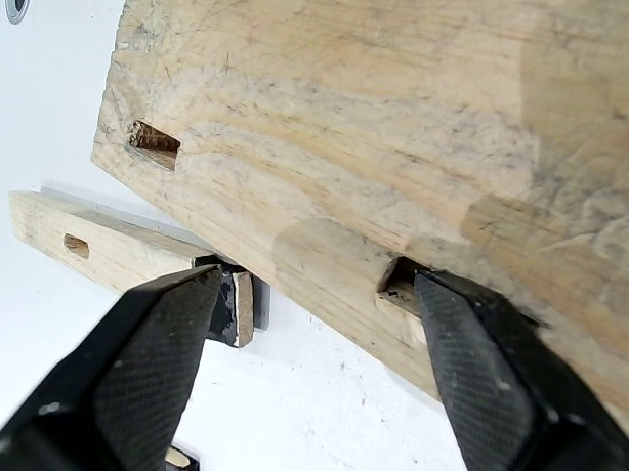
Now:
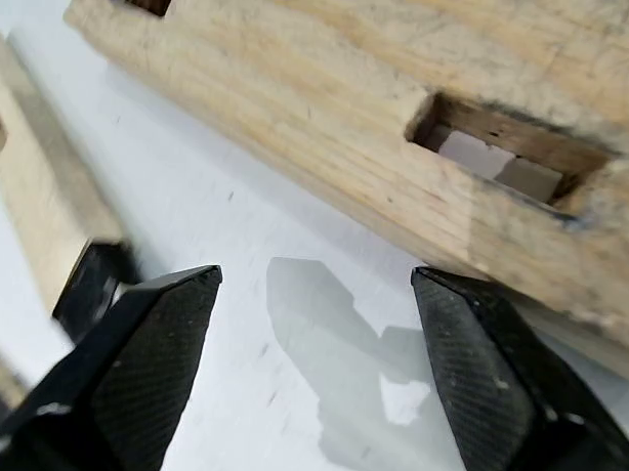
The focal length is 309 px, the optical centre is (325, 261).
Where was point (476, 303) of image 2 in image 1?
on the gripper
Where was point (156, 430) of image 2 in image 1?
on the gripper
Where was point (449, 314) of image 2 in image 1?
on the gripper
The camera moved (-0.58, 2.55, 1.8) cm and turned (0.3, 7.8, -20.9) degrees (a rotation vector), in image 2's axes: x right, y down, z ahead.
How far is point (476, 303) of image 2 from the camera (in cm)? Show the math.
Match in image 1: it moves with the camera, so can't triangulate
Estimated depth ~ 6.4 cm
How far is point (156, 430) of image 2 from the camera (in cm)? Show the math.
Match in image 1: it moves with the camera, so can't triangulate
Estimated depth ~ 6.7 cm
